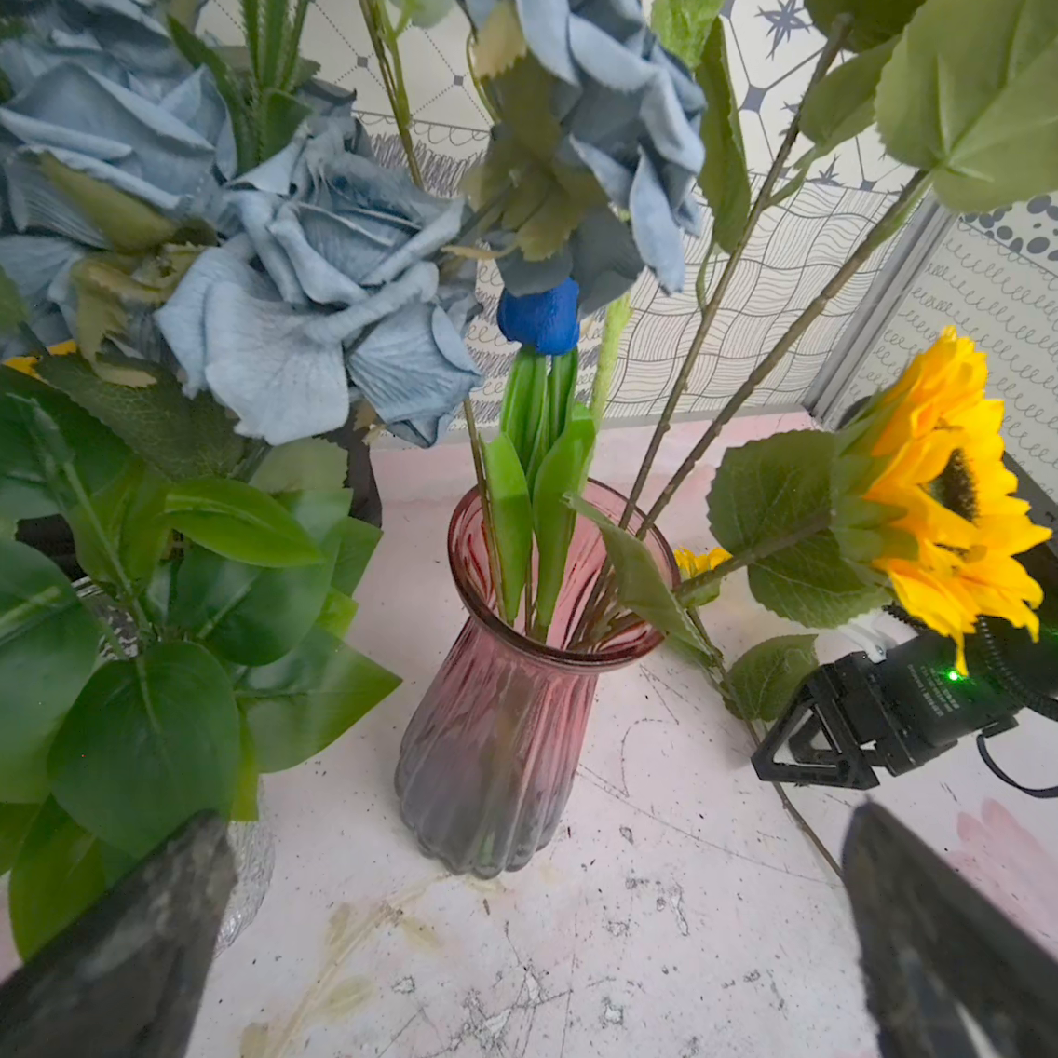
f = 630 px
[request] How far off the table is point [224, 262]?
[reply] 310 millimeters
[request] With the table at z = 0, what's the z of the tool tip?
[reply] 299 millimeters
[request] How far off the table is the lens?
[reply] 397 millimeters
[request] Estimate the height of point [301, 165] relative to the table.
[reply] 331 millimeters
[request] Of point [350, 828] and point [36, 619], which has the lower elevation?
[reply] Point [350, 828]
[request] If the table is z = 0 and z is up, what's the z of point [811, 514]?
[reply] 274 millimeters
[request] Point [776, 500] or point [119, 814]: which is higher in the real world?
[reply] Point [776, 500]
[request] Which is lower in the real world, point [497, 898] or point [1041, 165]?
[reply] Point [497, 898]
